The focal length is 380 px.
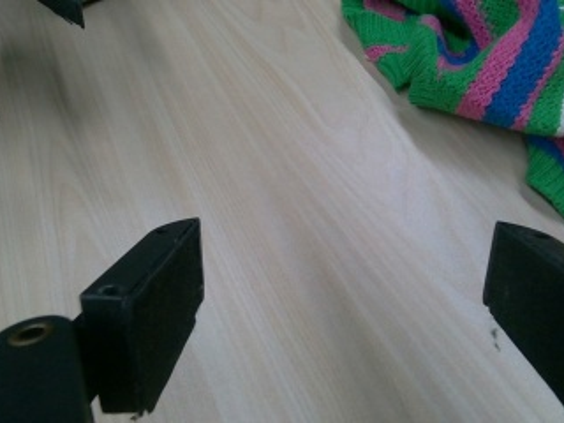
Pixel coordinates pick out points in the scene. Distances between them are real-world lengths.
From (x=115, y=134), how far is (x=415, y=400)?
23.8 cm

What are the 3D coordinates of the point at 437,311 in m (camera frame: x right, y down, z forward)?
(0.073, 0.047, 0.175)

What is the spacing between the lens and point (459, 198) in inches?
7.66

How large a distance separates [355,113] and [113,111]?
0.546 feet

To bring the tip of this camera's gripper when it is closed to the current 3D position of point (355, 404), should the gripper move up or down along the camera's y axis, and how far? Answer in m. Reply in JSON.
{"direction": "down", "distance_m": 0.079}

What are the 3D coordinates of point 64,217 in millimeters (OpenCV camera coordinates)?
(-133, 4, 242)

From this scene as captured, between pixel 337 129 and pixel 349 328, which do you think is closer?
pixel 349 328

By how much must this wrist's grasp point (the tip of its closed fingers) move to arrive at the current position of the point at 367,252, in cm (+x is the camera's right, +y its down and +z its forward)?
(2.8, 1.5, 8.2)

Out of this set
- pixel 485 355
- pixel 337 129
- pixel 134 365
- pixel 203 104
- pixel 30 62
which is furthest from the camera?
pixel 30 62

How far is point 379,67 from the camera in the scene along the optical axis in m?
0.234

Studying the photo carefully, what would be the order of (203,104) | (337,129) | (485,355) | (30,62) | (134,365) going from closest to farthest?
(134,365)
(485,355)
(337,129)
(203,104)
(30,62)

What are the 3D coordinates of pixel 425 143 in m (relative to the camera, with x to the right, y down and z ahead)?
(0.081, -0.038, 0.212)

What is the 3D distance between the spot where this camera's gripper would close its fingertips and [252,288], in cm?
9.8

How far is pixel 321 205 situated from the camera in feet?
0.688

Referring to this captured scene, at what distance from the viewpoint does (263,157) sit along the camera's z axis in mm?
231

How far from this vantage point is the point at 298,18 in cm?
27.4

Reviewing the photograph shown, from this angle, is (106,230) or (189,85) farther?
(189,85)

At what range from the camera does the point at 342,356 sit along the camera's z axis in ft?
0.576

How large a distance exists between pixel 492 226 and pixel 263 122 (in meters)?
0.145

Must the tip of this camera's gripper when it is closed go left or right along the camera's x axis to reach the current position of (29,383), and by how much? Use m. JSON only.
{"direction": "left", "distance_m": 0.049}

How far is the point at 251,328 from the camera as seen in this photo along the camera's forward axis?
0.190 meters

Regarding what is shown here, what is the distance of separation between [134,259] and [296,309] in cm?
12.4

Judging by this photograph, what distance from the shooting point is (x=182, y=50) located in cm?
28.5

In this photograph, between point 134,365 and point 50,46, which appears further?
point 50,46

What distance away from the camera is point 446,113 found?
0.712 feet

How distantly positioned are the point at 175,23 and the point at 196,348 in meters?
0.241

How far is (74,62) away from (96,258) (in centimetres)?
16.9
